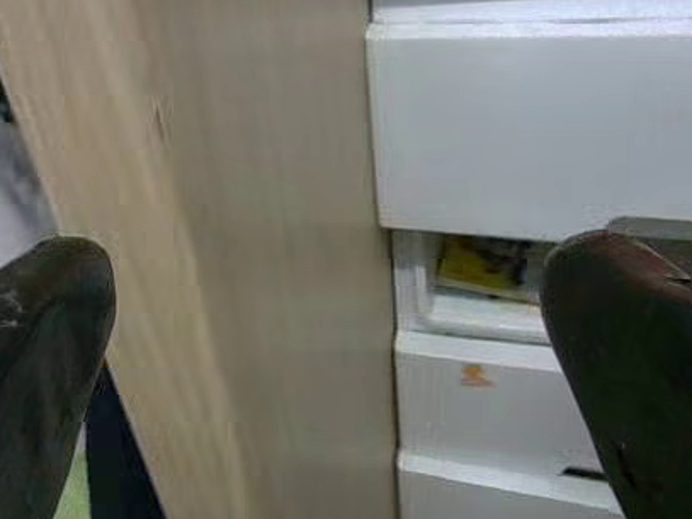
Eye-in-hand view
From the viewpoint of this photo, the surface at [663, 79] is 39.8 centimetres away.
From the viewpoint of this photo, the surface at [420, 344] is 59.5 centimetres away.
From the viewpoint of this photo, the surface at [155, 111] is 18.4 centimetres away.
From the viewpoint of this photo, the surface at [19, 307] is 7.0 centimetres away.
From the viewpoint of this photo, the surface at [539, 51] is 40.5 centimetres away.
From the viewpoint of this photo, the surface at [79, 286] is 8.3 centimetres away.
